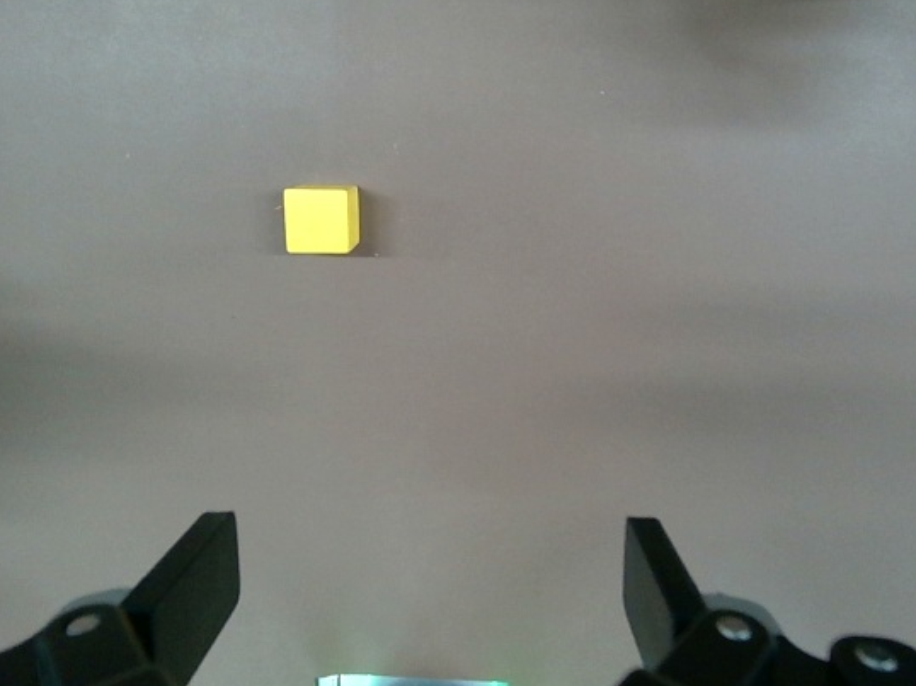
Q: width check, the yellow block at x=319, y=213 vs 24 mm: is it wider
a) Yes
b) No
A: a
